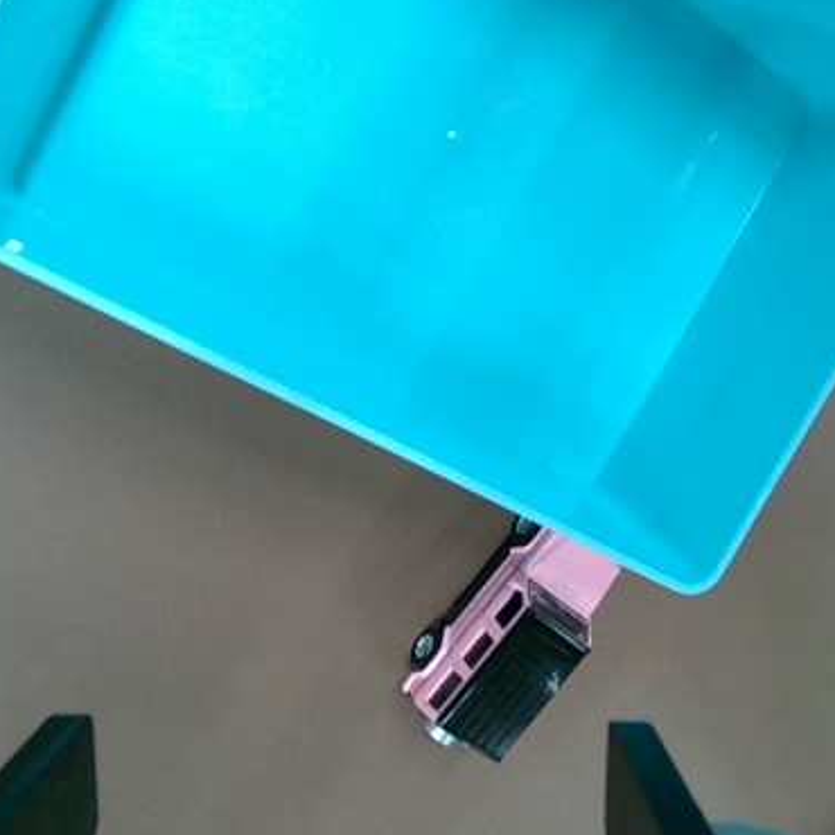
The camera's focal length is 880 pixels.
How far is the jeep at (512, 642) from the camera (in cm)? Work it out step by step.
True size ≈ 6.3 cm
Edges: (459, 599), (562, 683)
Size in the image = √((562 - 459)² + (683 - 599)²) = 133 px
Distance = focal length · true size / size in the image = 880 · 6.3 / 133 = 41.7 cm
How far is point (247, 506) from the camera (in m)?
0.40
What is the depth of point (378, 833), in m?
0.46
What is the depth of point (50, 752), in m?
0.13
